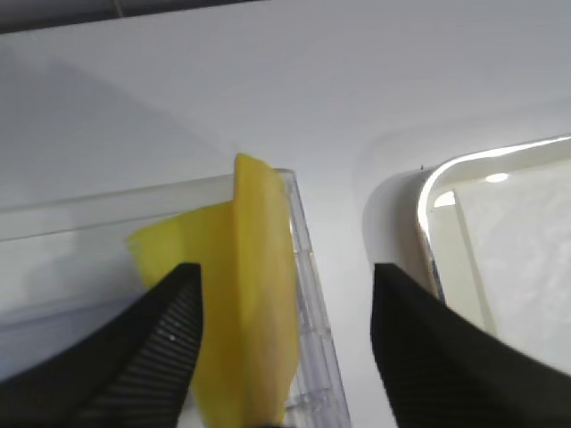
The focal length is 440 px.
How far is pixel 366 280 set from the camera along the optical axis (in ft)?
0.737

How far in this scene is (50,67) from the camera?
22.4 centimetres

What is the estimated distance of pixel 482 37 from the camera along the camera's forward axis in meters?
0.255

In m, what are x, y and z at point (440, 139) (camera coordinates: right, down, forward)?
(0.085, -0.030, 0.242)

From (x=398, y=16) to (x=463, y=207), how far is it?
114 millimetres

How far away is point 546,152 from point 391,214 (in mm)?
87

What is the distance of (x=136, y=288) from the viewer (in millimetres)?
212

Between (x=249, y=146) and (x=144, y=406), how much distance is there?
16.5cm

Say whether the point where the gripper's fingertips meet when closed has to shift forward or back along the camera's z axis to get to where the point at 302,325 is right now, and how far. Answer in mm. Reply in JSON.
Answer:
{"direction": "forward", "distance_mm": 95}

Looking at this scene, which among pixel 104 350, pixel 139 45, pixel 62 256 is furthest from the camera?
pixel 139 45

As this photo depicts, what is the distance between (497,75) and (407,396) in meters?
0.216

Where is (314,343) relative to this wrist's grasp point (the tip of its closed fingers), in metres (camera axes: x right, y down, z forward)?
(0.013, 0.046, 0.095)

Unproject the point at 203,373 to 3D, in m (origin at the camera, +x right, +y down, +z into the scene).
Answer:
(-0.025, 0.055, 0.135)

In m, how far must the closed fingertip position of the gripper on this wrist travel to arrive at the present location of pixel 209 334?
0.036

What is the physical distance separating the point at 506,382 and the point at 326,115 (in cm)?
18.6

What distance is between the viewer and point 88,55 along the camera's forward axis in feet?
0.747

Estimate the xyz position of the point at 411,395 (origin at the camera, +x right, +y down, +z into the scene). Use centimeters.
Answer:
(2.6, 4.1, 9.0)

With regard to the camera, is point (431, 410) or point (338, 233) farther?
point (338, 233)

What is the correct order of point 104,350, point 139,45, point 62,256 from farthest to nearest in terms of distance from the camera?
point 139,45 > point 62,256 > point 104,350

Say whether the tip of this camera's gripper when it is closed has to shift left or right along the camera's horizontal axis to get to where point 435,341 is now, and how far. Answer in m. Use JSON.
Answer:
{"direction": "right", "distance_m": 0.026}

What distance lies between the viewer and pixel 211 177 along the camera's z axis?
0.736 ft

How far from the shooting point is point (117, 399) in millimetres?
63

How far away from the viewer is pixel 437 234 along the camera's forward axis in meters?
0.231

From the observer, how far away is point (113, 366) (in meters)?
0.069

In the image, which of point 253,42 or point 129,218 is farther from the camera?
point 253,42
